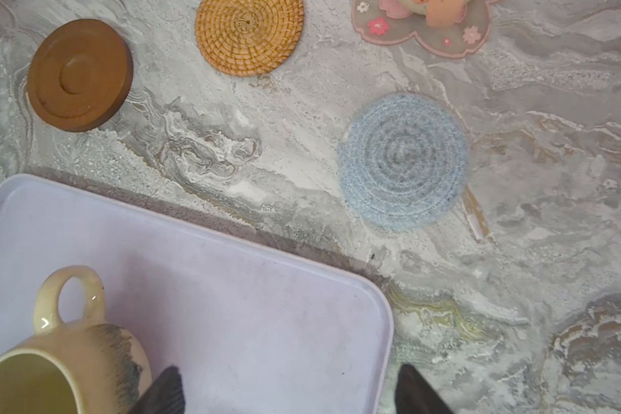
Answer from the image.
Q1. Which is closer to where the photo was taken from, the beige mug @ <96, 374> or the tray?
A1. the beige mug

Q2. Planning a pinch grasp: is the grey-blue coaster @ <403, 154> narrower than the 20 cm finger gap? Yes or no?
A2. yes

Q3. Give me the depth of the grey-blue coaster @ <403, 154>.
A3. 28.5 cm

Q4. Checking: how far is the pink flower coaster @ <383, 19> from my camera right now?
A4. 31.2 cm

Q5. How long would a straight line from the pink flower coaster @ <383, 19> to the beige mug @ <96, 374> be?
A5. 34.4 cm

Q6. how far is the grey-blue coaster @ <403, 154> from the tray @ <271, 328> in real life
A6. 17.2 cm

